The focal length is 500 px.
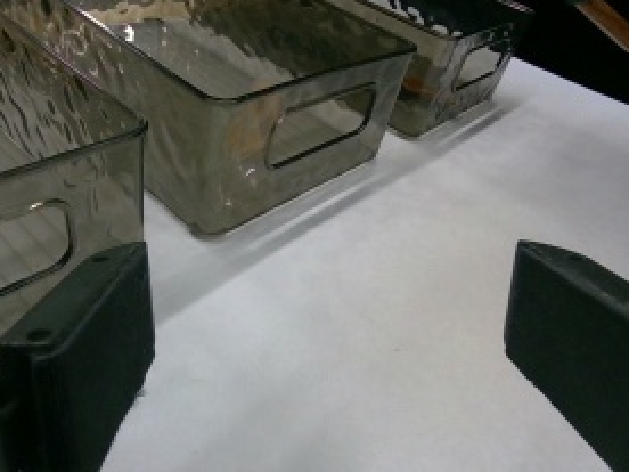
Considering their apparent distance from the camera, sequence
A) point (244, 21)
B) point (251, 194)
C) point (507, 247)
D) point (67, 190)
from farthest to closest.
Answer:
point (244, 21) > point (507, 247) > point (251, 194) > point (67, 190)

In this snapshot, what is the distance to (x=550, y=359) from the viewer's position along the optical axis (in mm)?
89

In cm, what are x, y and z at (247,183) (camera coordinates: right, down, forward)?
(-3.3, -2.5, 23.7)

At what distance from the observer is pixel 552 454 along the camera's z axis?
19.5 centimetres

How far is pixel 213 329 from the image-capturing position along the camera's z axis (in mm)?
204

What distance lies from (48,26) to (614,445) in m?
0.301

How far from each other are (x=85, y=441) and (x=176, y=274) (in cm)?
15.7

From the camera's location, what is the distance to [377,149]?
1.072 feet

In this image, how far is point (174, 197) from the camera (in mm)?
241

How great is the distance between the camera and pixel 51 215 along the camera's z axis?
22.9 cm

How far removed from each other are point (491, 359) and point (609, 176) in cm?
24.3

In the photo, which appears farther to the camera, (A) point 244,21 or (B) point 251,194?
(A) point 244,21

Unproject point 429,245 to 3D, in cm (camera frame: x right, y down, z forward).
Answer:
(6.4, 0.5, 27.8)

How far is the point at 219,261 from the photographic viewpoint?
0.235 m

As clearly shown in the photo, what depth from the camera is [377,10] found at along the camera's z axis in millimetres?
336

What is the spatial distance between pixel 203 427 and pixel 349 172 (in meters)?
0.190

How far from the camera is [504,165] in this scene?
0.368 meters

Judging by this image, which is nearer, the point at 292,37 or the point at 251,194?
the point at 251,194

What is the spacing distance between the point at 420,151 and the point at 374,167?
4.9 centimetres

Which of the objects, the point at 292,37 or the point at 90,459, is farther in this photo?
the point at 292,37

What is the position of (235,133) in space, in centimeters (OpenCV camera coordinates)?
(-3.4, -4.3, 20.9)

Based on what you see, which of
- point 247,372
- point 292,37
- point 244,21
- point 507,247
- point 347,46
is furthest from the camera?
point 244,21

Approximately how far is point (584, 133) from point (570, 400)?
0.425 m
